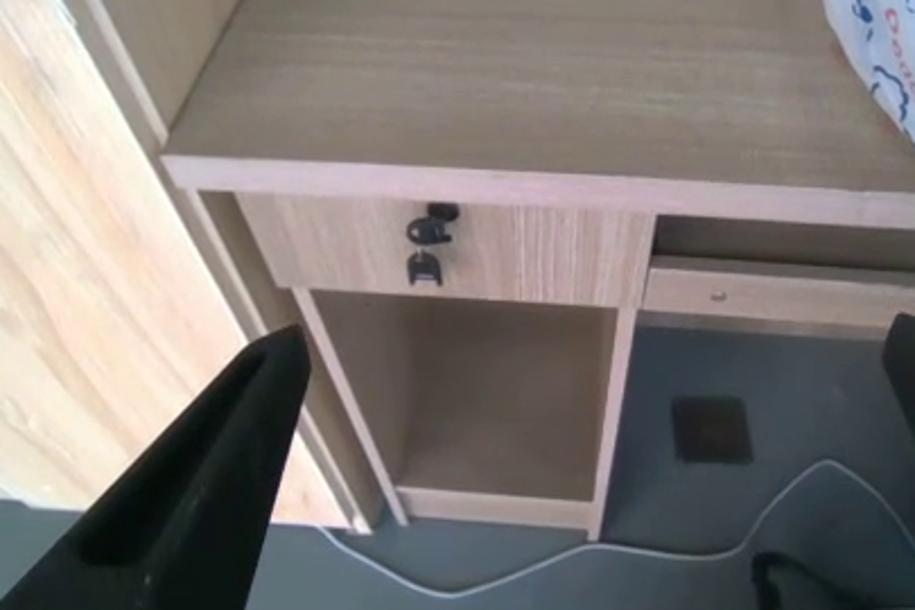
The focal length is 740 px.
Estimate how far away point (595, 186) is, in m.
0.47
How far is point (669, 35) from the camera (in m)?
0.54
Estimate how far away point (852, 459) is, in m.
1.16
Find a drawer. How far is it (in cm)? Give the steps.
Position in the image: (520, 254)
Edge pixels: (256, 239), (646, 261)
Apparent size = sqrt((646 - 256)**2 + (261 - 239)**2) = 391 px
Real size ~ 29.5 cm
Distance from the camera = focal length * real size / apparent size = 740 * 29.5 / 391 = 55.8 cm
